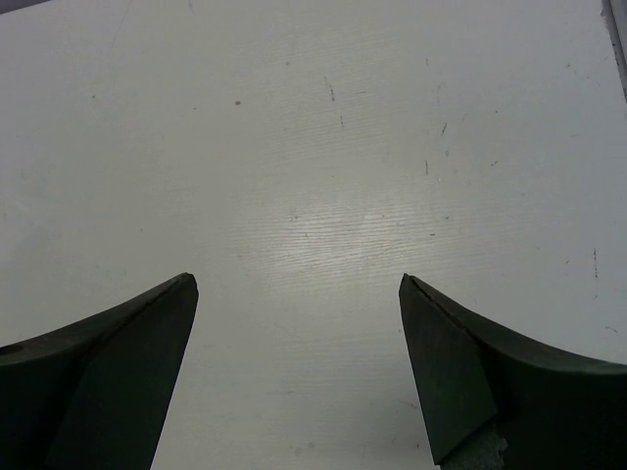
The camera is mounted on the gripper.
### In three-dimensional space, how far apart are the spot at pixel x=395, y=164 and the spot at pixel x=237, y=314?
22.8 cm.

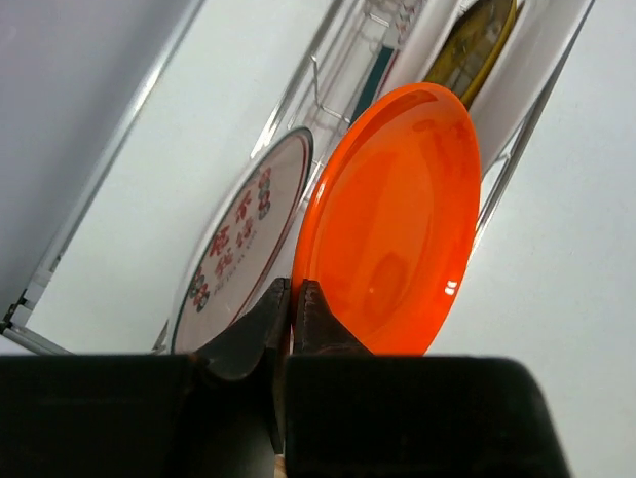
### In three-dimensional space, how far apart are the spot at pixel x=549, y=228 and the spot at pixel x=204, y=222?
37.6 cm.

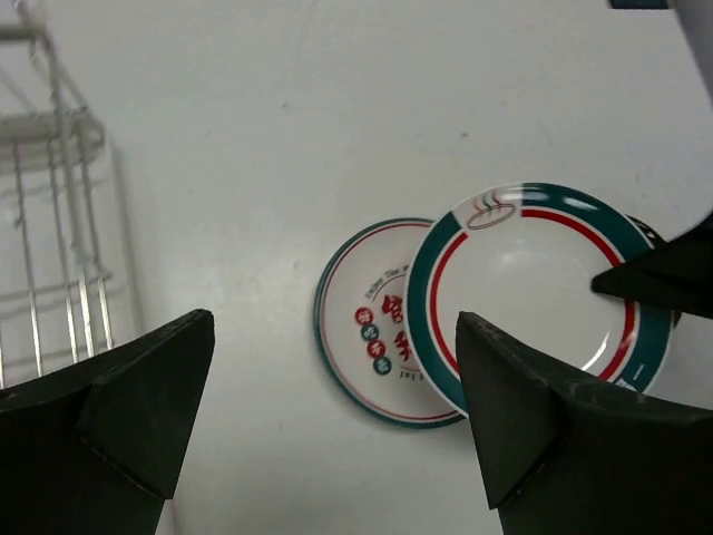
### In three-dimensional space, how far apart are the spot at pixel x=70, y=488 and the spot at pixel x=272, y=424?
33.3 cm.

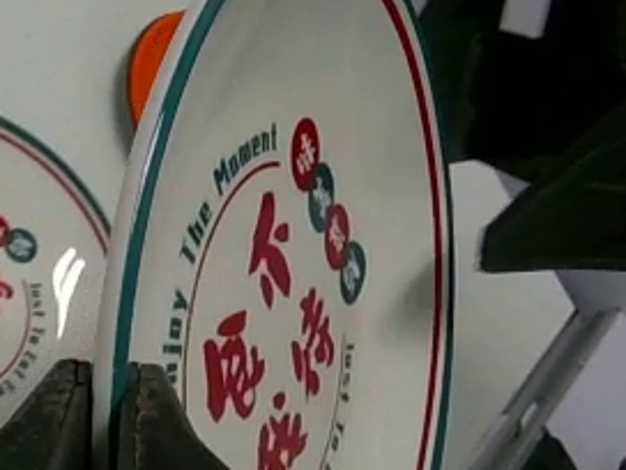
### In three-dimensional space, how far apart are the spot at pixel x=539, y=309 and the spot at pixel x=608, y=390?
9.3 cm.

